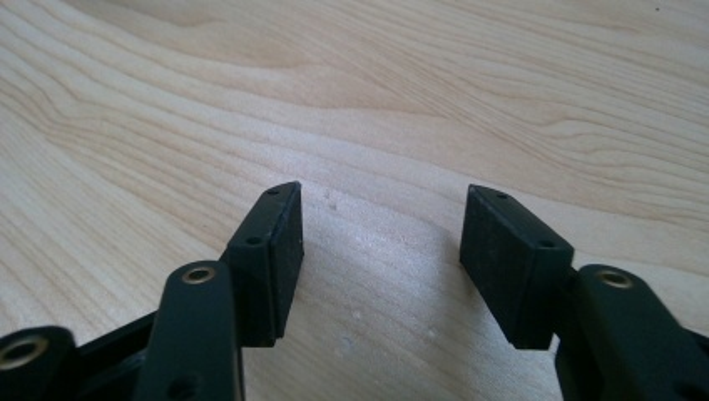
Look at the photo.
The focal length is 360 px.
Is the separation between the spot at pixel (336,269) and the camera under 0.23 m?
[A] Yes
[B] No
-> [A] Yes
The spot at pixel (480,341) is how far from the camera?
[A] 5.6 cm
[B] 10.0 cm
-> [B] 10.0 cm
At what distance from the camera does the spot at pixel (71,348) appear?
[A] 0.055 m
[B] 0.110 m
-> [A] 0.055 m
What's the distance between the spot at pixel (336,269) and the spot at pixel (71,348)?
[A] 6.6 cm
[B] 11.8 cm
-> [A] 6.6 cm
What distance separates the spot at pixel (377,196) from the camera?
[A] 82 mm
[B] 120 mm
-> [B] 120 mm
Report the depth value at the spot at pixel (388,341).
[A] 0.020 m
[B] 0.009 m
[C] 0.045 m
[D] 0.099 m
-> [D] 0.099 m
